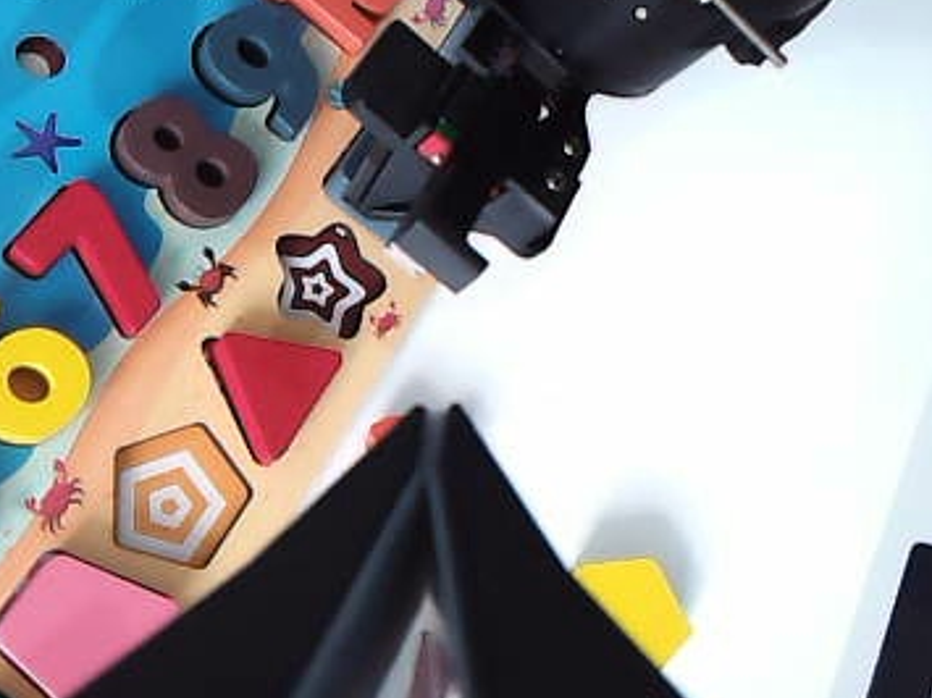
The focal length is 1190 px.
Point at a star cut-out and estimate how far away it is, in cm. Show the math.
Position in the image: (329, 284)
Edge pixels: (327, 227), (336, 331)
Apparent size = √((336 − 327)² + (331 − 227)²) = 104 px
Physical size ≈ 3.4 cm
Distance from the camera = focal length × physical size ÷ apparent size = 1190 × 3.4 ÷ 104 = 38.9 cm
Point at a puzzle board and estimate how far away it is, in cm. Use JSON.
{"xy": [19, 324], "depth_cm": 32.6}
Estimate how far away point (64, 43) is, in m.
0.361
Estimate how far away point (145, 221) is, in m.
0.353
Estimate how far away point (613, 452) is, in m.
0.381
